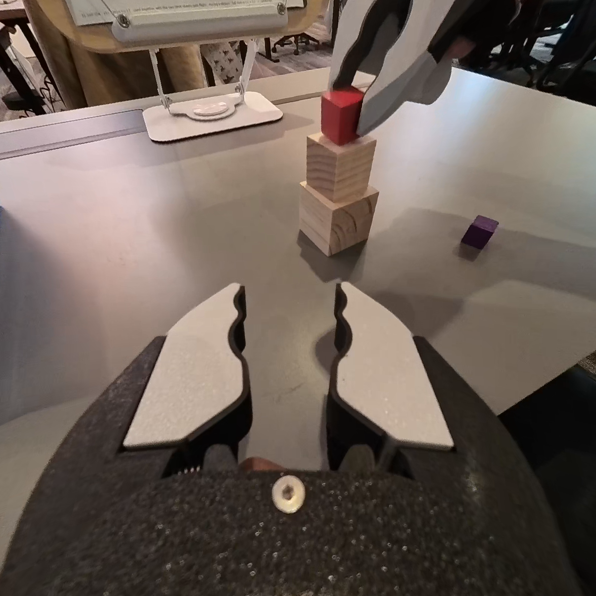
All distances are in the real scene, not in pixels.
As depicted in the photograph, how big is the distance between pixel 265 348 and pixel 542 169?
420 mm

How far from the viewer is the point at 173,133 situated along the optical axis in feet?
1.431

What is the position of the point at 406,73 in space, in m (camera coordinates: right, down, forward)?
(0.063, -0.132, 0.165)

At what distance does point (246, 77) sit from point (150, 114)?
183 millimetres

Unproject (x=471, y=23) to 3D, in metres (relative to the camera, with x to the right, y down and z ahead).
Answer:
(0.098, -0.154, 0.160)

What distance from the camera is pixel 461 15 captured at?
145 mm

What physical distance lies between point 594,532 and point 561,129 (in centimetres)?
51.8

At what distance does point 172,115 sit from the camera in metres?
0.487

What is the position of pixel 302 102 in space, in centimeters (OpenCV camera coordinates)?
(0.6, -37.4, 53.1)

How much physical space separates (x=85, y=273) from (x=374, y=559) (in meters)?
0.302

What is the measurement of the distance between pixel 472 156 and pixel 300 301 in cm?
34.4

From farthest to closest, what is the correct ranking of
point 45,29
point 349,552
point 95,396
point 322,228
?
point 45,29
point 322,228
point 95,396
point 349,552

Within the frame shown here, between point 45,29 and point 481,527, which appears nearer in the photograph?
point 481,527

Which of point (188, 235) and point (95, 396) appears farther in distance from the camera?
point (188, 235)

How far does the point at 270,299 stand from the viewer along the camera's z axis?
228 millimetres

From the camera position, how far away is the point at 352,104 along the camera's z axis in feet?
0.606

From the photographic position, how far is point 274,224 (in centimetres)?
29.1

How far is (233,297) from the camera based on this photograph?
0.111 metres

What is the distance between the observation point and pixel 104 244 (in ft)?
0.903

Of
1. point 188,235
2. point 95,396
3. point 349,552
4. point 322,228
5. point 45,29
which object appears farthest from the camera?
point 45,29

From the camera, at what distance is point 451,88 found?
0.558 metres

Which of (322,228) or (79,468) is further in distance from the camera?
(322,228)

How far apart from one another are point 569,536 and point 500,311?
20.9 cm
